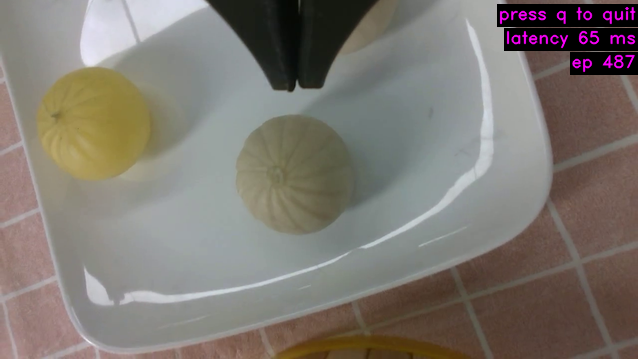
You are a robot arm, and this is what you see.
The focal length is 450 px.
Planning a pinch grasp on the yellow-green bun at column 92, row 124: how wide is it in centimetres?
5 centimeters
